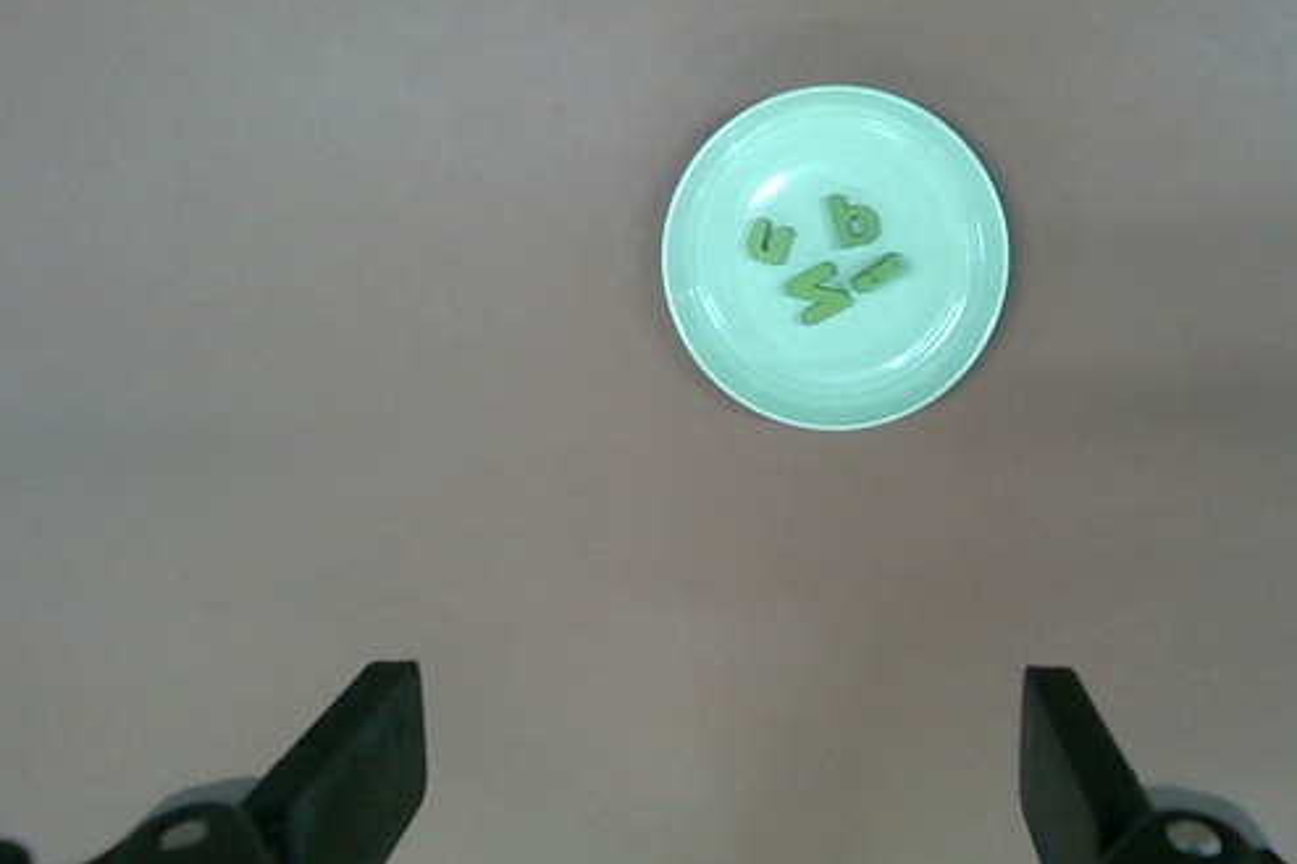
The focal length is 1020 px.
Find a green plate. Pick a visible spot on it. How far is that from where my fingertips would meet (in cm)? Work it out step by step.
Where the fingertips would meet: pixel (721, 724), depth ~ 16.4 cm
Green plate: pixel (838, 242), depth ~ 60.6 cm
Forward = object depth - fingertip depth = 60.6 - 16.4 = 44.2 cm
Right of the fingertips ~ 4.2 cm
Down from the fingertips ~ -12.0 cm
Total distance = sqrt(forward**2 + right**2 + down**2) = sqrt(44.2**2 + 4.2**2 + (-12.0)**2) = 46.0 cm
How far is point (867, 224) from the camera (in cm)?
60.2
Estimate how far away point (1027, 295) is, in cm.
61.2
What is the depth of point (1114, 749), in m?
0.12
